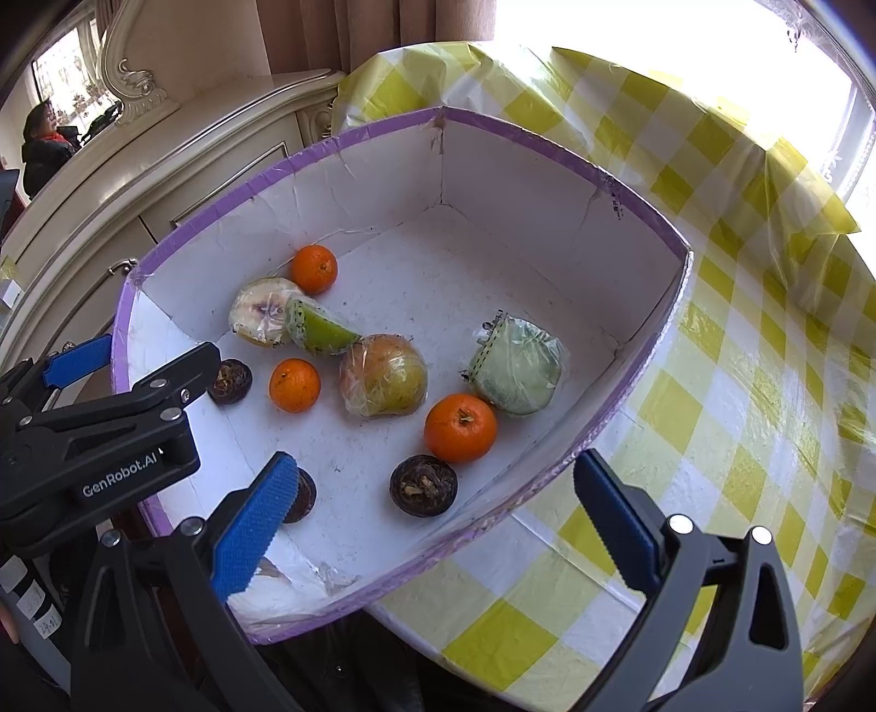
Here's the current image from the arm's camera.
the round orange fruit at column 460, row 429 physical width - 43 mm
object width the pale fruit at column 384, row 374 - 60 mm
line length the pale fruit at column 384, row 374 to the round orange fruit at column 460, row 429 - 61 mm
